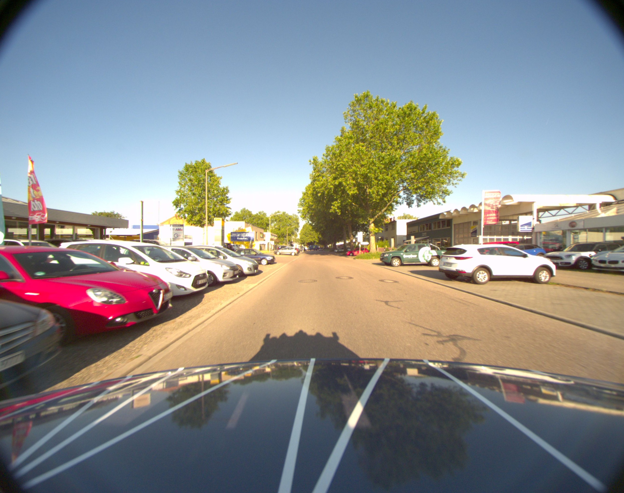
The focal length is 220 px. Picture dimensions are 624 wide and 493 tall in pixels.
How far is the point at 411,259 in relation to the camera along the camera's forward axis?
55.9ft

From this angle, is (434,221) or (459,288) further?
(434,221)

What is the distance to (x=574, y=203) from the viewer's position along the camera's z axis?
19308mm

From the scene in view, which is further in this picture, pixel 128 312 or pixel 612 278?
pixel 612 278

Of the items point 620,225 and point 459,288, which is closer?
point 459,288

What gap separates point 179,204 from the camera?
3344 cm

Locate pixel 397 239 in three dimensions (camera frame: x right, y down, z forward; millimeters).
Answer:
(20214, -2230, 52827)

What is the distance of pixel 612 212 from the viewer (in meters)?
17.0

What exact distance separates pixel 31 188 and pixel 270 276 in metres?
11.5

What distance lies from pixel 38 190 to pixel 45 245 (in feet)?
13.4

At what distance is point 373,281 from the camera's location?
1077cm

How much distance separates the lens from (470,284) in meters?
10.2

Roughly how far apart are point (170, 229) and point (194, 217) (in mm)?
10573

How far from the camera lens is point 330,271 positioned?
583 inches

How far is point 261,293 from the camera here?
26.3 ft

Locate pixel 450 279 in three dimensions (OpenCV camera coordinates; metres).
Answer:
(6.56, 1.48, 10.49)

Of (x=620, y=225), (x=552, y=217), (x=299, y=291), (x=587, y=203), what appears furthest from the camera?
(x=552, y=217)

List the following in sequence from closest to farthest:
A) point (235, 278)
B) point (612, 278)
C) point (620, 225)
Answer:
point (235, 278) → point (612, 278) → point (620, 225)

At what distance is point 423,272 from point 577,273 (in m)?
8.01

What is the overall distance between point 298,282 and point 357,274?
460 centimetres

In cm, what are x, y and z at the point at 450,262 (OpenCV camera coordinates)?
(597, 59, 954)

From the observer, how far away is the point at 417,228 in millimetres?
42017

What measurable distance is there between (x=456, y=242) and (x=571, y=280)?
22.1 m
